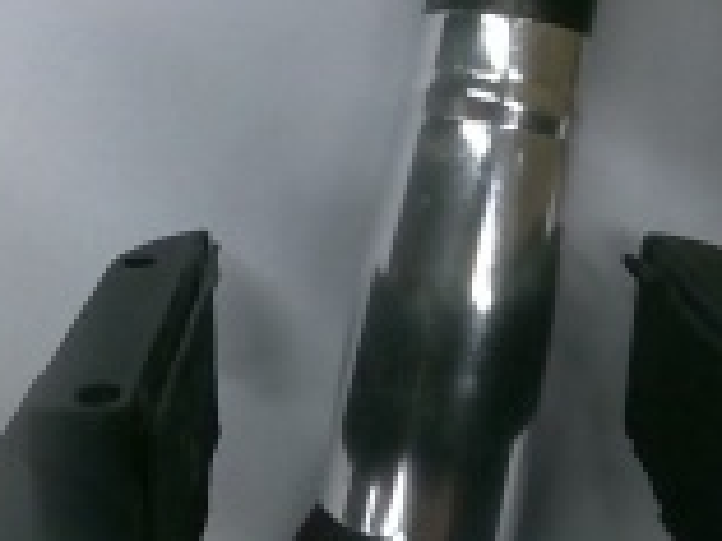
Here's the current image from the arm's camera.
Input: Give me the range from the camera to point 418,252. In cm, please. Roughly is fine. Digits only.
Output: 10
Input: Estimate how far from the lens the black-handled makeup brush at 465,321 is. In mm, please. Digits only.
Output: 95
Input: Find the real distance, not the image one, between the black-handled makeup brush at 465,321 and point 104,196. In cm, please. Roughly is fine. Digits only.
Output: 4
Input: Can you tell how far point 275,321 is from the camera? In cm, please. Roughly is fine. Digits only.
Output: 11
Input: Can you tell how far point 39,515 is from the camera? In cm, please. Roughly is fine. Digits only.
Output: 6
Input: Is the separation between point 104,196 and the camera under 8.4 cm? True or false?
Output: False.
